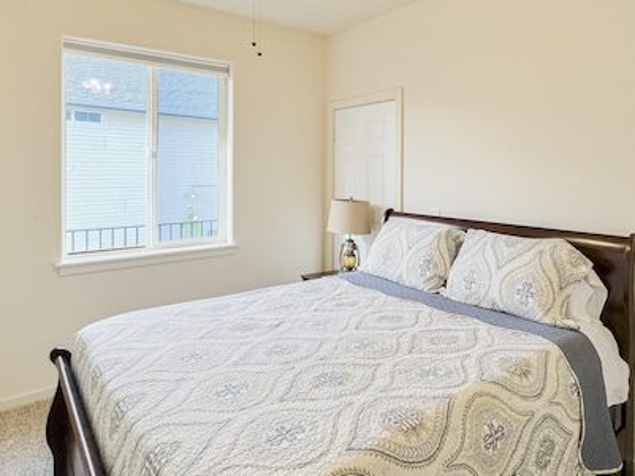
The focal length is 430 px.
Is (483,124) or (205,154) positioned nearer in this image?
(483,124)

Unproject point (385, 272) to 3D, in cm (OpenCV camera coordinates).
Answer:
(43, 20, 271)

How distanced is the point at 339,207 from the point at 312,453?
2393mm

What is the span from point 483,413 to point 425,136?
6.88 feet

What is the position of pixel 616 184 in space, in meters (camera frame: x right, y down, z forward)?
(1.51, -0.27, 2.07)

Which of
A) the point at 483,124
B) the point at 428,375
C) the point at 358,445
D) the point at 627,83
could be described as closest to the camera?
the point at 358,445

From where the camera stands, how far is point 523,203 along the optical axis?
2.48 meters

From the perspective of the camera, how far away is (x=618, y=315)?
78.7 inches

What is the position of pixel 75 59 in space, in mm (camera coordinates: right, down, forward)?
(-1621, -1219, 2914)

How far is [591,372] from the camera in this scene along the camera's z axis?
5.75 ft

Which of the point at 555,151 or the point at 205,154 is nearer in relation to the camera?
the point at 555,151

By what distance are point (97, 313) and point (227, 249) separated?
99cm

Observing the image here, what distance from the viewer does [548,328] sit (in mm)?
1876

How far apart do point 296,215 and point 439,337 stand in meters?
2.31

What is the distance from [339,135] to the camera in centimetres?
382

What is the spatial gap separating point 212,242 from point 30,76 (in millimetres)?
1662

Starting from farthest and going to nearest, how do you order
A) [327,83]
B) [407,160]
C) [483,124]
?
1. [327,83]
2. [407,160]
3. [483,124]

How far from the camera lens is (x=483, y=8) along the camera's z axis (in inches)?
100

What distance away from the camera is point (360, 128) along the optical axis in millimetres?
3588

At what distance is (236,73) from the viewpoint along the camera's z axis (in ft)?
11.3

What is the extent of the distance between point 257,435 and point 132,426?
1.21 feet

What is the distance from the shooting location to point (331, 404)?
1364mm

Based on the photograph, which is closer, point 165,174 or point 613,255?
point 613,255
